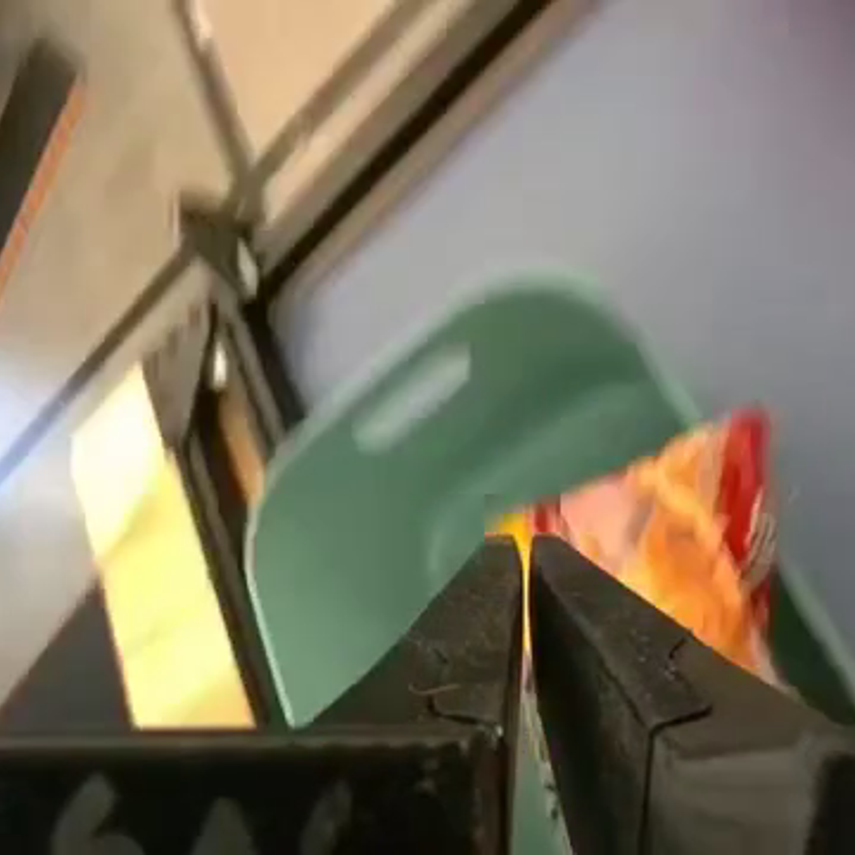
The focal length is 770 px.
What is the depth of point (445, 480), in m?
0.274
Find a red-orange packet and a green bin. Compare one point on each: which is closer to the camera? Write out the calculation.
Red-orange packet: at (673, 535), depth ~ 17.9 cm
Green bin: at (400, 452), depth ~ 25.5 cm
Compare the depths: 17.9 < 25.5
Closer to the camera: red-orange packet
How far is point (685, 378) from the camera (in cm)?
25.1
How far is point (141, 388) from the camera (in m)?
0.438
